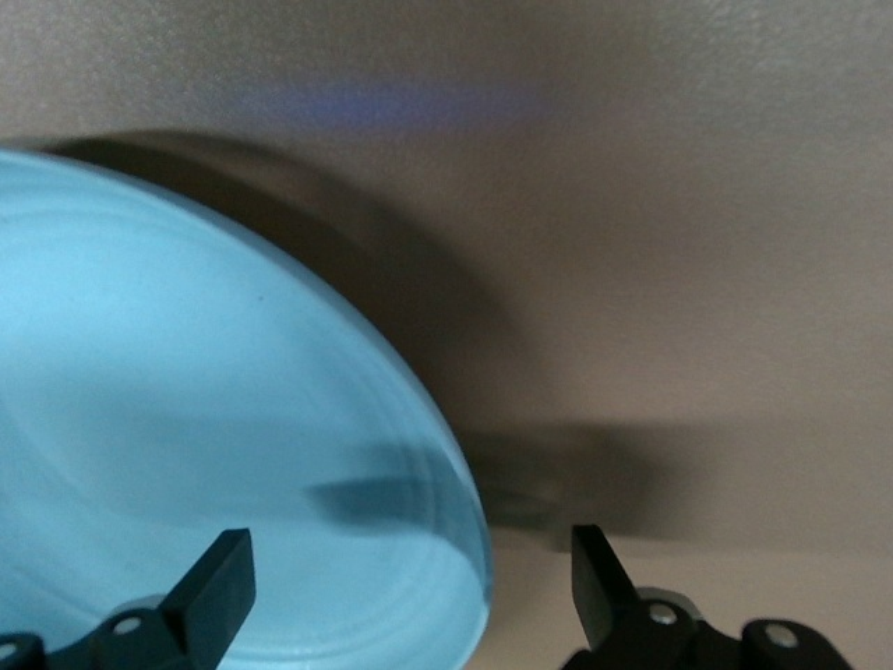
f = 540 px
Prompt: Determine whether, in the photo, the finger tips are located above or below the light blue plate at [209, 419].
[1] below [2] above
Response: [1]

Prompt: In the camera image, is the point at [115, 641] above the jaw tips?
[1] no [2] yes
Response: [1]

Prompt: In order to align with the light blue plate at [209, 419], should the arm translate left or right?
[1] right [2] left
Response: [2]

